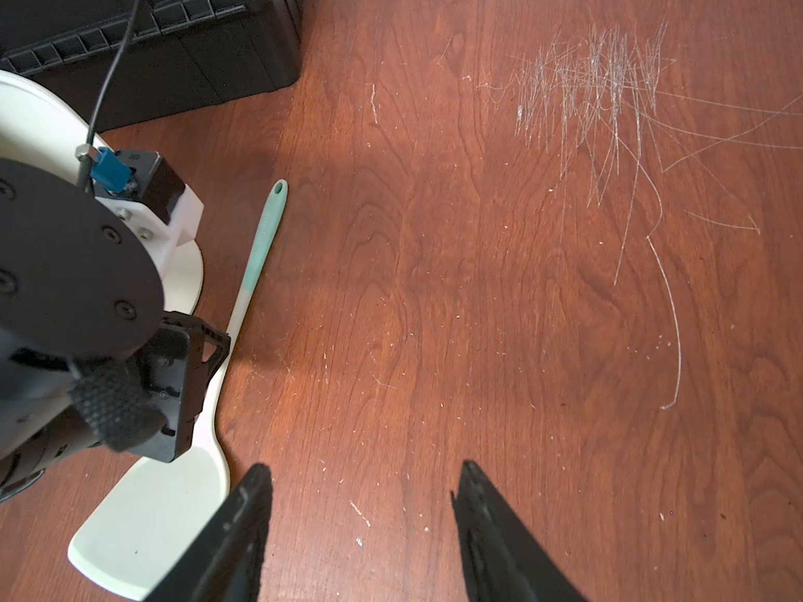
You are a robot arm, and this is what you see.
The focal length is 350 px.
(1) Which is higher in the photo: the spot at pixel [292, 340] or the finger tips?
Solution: the spot at pixel [292, 340]
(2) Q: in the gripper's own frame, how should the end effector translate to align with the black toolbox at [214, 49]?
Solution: left: 0.155 m, up: 0.129 m
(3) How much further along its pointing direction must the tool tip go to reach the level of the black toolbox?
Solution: 0.351 m
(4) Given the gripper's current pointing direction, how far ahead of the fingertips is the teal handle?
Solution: 0.264 m
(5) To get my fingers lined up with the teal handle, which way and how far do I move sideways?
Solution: left: 0.090 m
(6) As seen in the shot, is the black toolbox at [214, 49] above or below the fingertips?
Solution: above
